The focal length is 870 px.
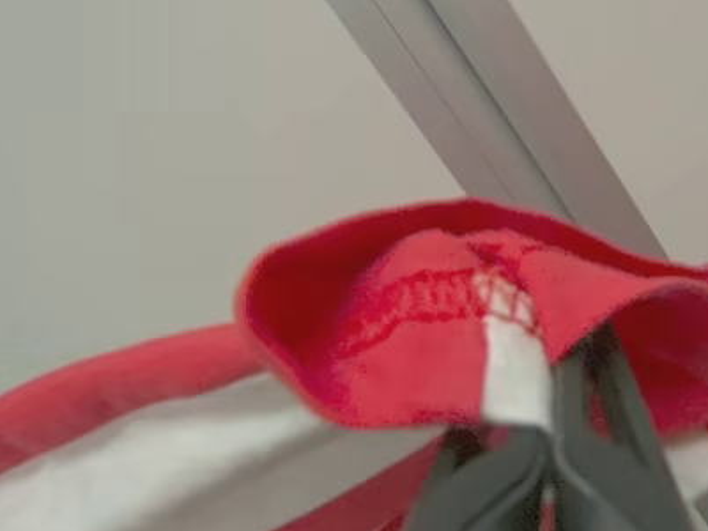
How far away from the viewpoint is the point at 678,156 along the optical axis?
0.349 metres

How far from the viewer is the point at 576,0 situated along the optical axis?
0.328 meters

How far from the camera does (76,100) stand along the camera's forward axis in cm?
42.4

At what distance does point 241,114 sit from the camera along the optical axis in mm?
398

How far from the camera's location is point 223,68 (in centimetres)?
38.9

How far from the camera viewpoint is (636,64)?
1.098 feet

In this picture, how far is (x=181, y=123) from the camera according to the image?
41.1cm

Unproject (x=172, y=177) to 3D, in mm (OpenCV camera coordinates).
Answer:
(-82, -41, 431)

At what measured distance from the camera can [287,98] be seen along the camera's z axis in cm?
38.5

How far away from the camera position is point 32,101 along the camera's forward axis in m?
0.432
